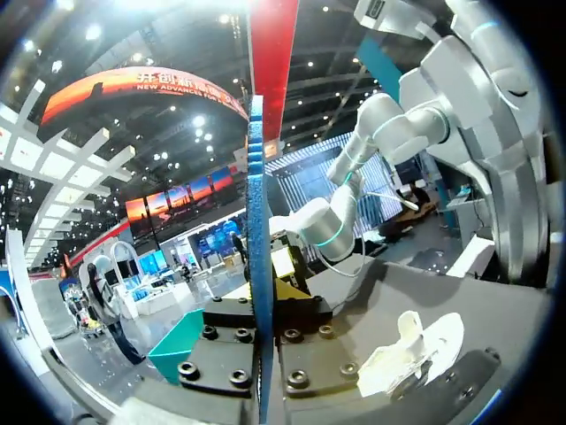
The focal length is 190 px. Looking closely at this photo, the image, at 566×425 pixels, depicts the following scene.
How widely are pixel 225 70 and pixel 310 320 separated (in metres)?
5.240

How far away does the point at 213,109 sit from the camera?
452.3cm

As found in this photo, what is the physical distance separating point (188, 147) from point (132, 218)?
12.498ft

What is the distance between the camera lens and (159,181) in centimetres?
624.7

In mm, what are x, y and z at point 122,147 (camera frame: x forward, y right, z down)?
(3855, -4535, -1894)

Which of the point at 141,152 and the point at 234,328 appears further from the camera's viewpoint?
the point at 141,152

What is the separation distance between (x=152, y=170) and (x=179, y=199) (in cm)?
165.8

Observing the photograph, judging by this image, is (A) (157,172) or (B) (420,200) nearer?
(B) (420,200)

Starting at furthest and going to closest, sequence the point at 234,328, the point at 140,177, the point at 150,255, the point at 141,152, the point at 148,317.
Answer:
the point at 150,255, the point at 140,177, the point at 141,152, the point at 148,317, the point at 234,328

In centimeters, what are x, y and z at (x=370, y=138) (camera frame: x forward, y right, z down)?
(43.4, 25.4, -19.8)

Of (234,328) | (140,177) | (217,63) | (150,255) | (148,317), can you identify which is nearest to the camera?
(234,328)

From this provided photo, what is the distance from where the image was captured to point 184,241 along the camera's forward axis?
6.479 metres

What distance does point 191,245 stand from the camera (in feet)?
21.377

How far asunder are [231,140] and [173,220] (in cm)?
372.9

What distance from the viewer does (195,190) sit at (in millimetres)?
6899

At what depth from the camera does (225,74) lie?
3747 mm

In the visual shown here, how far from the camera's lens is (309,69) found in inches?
170.79

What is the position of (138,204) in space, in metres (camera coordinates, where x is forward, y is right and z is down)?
(6.127, -5.652, -0.321)

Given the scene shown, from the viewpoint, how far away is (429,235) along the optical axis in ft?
7.102

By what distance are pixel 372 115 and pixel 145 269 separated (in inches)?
312.21

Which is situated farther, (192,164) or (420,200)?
(192,164)

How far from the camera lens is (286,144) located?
7.311m

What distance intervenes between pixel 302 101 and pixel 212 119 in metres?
3.130
